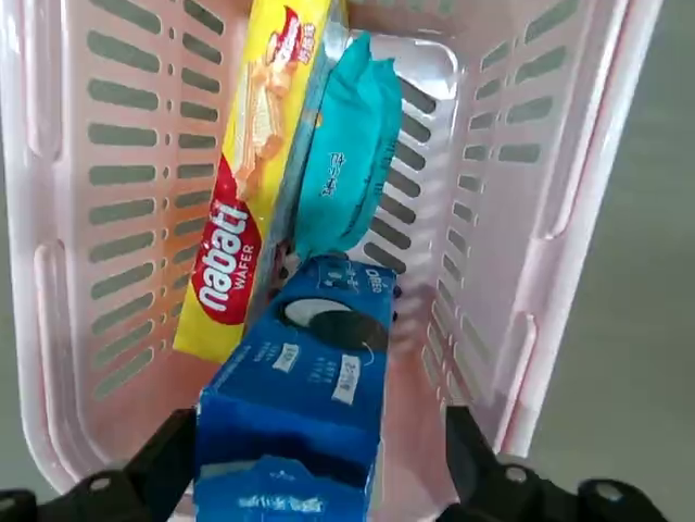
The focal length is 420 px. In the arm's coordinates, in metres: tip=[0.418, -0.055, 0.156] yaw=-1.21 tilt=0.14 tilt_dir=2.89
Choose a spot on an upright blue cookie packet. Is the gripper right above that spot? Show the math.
Upright blue cookie packet: pixel (299, 398)
Going straight down, the gripper lands at: (326, 410)
Gap right in the image ≈ -0.006 m
Gap up in the image ≈ 0.014 m
Image right, in the arm's axes = (cos(yaw), sin(yaw)) = (cos(-1.21), sin(-1.21)) = (0.353, -0.936)
Image up, in the arm's axes = (-sin(yaw), cos(yaw)) = (0.936, 0.353)
Move = gap right * image right + gap up * image up = -0.006 * (0.353, -0.936) + 0.014 * (0.936, 0.353) = (0.011, 0.011) m
New position = tip + move = (0.418, -0.055) + (0.011, 0.011) = (0.429, -0.044) m
Distance to move = sqrt(0.011^2 + 0.011^2) = 0.016 m
Lined up (within 0.02 m)? 0.016 < 0.02, so yes
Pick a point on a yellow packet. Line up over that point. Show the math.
Yellow packet: pixel (253, 185)
Going straight down, the gripper lands at: (326, 410)
Gap right in the image ≈ -0.040 m
Gap up in the image ≈ 0.079 m
Image right, in the arm's axes = (cos(yaw), sin(yaw)) = (cos(-1.21), sin(-1.21)) = (0.353, -0.936)
Image up, in the arm's axes = (-sin(yaw), cos(yaw)) = (0.936, 0.353)
Move = gap right * image right + gap up * image up = -0.040 * (0.353, -0.936) + 0.079 * (0.936, 0.353) = (0.060, 0.065) m
New position = tip + move = (0.418, -0.055) + (0.060, 0.065) = (0.478, 0.010) m
Distance to move = sqrt(0.060^2 + 0.065^2) = 0.088 m
Already lined up (within 0.02 m)? 0.088 >= 0.02, so no
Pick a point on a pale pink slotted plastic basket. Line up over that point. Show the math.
Pale pink slotted plastic basket: pixel (608, 163)
Going straight down, the gripper lands at: (326, 410)
Gap right in the image ≈ 0.091 m
Gap up in the image ≈ 0.088 m
Image right, in the arm's axes = (cos(yaw), sin(yaw)) = (cos(-1.21), sin(-1.21)) = (0.353, -0.936)
Image up, in the arm's axes = (-sin(yaw), cos(yaw)) = (0.936, 0.353)
Move = gap right * image right + gap up * image up = 0.091 * (0.353, -0.936) + 0.088 * (0.936, 0.353) = (0.114, -0.054) m
New position = tip + move = (0.418, -0.055) + (0.114, -0.054) = (0.532, -0.109) m
Distance to move = sqrt(0.114^2 + (-0.054)^2) = 0.126 m
Already lined up (within 0.02 m)? 0.126 >= 0.02, so no
